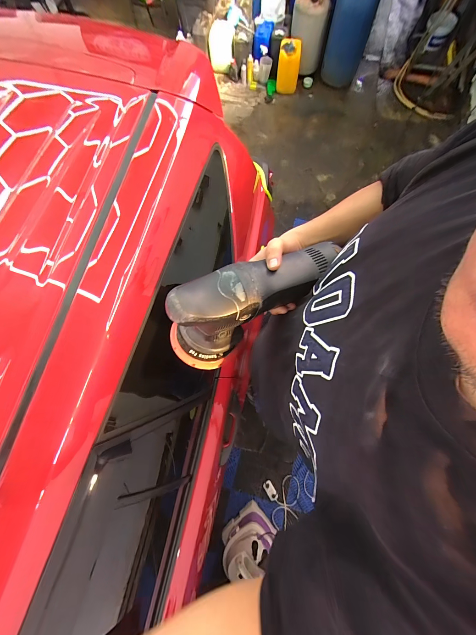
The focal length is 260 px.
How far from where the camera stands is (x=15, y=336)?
2.037m

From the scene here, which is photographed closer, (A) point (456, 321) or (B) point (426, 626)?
(A) point (456, 321)

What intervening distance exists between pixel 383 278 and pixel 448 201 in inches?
3.06

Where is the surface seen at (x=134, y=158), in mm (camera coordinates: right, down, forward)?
(-907, -1391, 2240)

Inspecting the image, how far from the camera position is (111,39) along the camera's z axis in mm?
1120

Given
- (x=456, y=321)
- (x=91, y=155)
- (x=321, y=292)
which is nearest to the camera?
(x=456, y=321)

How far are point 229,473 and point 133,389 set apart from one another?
55.45 inches

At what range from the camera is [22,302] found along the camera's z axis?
206.8cm

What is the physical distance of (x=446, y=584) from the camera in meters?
0.148

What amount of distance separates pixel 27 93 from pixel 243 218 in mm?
1799

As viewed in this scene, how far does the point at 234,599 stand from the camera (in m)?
0.299

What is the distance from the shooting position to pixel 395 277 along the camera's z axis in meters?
0.222

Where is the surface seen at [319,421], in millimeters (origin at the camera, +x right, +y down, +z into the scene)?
(82, 105, 260)

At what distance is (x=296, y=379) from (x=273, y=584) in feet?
0.702

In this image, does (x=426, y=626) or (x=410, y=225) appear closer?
(x=426, y=626)

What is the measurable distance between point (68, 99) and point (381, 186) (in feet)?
7.706

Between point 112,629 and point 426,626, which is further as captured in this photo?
point 112,629

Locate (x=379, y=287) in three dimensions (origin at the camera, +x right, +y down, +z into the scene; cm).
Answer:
(12.9, -2.7, 23.4)

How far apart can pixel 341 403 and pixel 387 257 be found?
14.2cm

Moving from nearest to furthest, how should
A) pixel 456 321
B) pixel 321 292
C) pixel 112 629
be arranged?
pixel 456 321 < pixel 321 292 < pixel 112 629

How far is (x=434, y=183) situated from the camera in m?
0.242

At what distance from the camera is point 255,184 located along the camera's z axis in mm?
1227

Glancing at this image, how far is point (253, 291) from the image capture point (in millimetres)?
343
